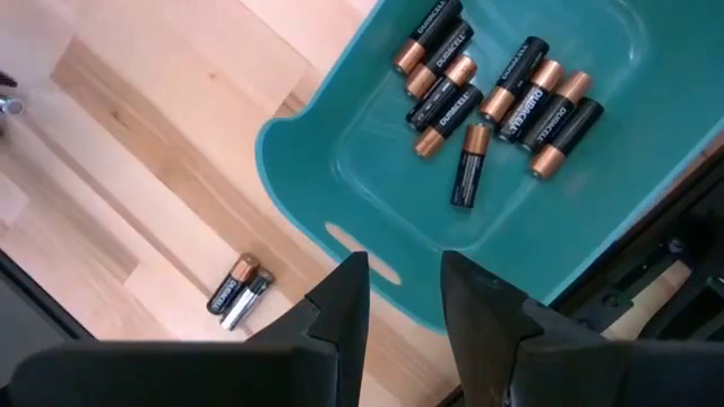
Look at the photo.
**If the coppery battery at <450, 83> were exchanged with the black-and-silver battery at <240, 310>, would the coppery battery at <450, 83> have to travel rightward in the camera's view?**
no

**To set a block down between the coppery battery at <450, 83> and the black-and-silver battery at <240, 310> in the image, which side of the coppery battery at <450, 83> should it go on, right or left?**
left

